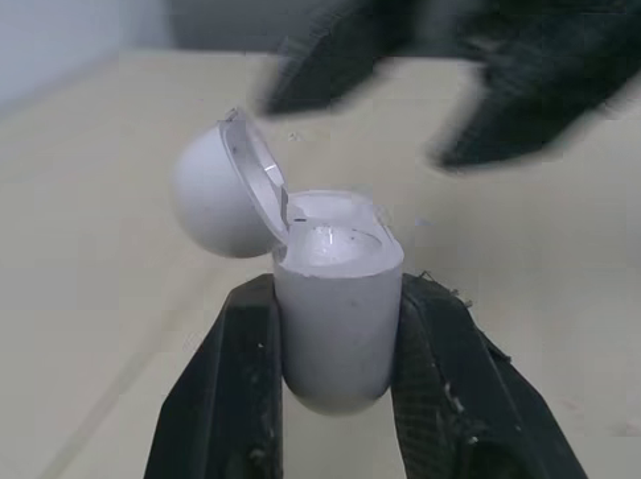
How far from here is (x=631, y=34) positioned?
0.357 ft

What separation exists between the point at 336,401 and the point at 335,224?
0.028m

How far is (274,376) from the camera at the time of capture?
67 mm

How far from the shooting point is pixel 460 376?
66mm

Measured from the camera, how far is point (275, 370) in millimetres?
68

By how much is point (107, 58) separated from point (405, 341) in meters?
0.859

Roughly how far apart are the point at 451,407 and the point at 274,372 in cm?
2.2

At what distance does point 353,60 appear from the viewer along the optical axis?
141mm

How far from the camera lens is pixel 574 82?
0.368ft

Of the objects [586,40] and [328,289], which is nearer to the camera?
[328,289]

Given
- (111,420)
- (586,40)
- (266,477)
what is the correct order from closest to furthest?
(266,477) → (586,40) → (111,420)

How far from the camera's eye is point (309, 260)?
0.077 metres

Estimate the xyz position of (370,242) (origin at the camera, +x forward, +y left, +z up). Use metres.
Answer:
(0.081, -0.008, 0.000)

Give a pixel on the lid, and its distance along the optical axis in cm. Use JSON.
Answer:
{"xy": [216, 188], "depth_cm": 7.6}

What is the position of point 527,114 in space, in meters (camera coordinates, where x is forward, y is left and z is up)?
(0.115, -0.045, 0.027)

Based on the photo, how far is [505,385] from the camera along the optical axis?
6.6 centimetres

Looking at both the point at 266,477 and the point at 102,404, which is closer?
the point at 266,477

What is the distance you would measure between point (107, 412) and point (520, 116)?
21.9 cm
